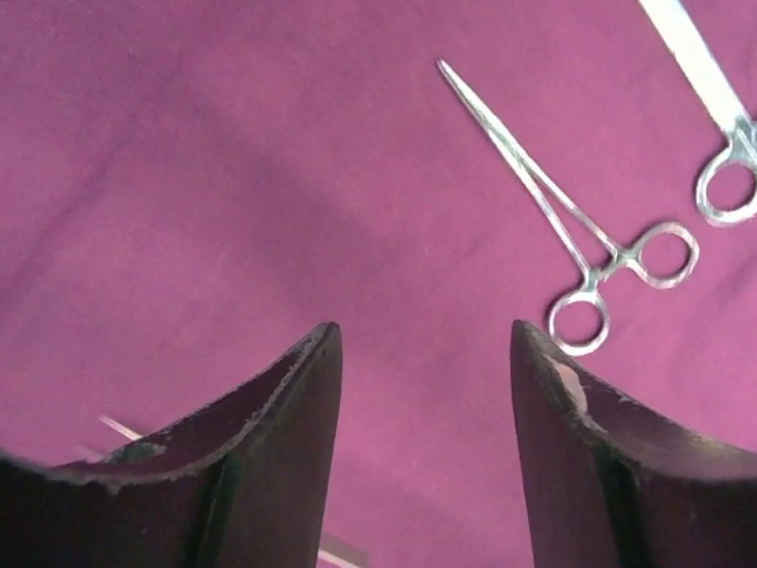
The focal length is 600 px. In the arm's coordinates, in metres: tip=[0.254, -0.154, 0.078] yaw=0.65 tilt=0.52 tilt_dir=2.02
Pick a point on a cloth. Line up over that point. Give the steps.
Cloth: at (173, 168)
Spot straight below the gripper: (403, 244)
Error right in the picture ≈ -0.073 m
Error up in the picture ≈ 0.030 m
Picture right, in the arm's axes = (cos(yaw), sin(yaw)) = (cos(0.65), sin(0.65)) = (0.796, 0.605)
Picture up, in the arm's axes = (-sin(yaw), cos(yaw)) = (-0.605, 0.796)
Move = error right · picture right + error up · picture up = -0.073 · (0.796, 0.605) + 0.030 · (-0.605, 0.796) = (-0.076, -0.020) m
New position = tip + move = (0.254, -0.154) + (-0.076, -0.020) = (0.178, -0.174) m
Length of the move = √((-0.076)² + (-0.020)²) = 0.079 m
Already lined up (within 0.02 m)? 0.079 ≥ 0.02, so no
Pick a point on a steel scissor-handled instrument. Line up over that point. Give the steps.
Steel scissor-handled instrument: at (621, 257)
Spot straight below the gripper: (403, 244)
Error right in the picture ≈ 0.083 m
Error up in the picture ≈ -0.009 m
Picture right, in the arm's axes = (cos(yaw), sin(yaw)) = (cos(0.65), sin(0.65)) = (0.796, 0.605)
Picture up, in the arm's axes = (-sin(yaw), cos(yaw)) = (-0.605, 0.796)
Move = error right · picture right + error up · picture up = 0.083 · (0.796, 0.605) + (-0.009) · (-0.605, 0.796) = (0.072, 0.043) m
New position = tip + move = (0.254, -0.154) + (0.072, 0.043) = (0.326, -0.111) m
Length of the move = √(0.072² + 0.043²) = 0.084 m
Already lined up (within 0.02 m)? 0.084 ≥ 0.02, so no
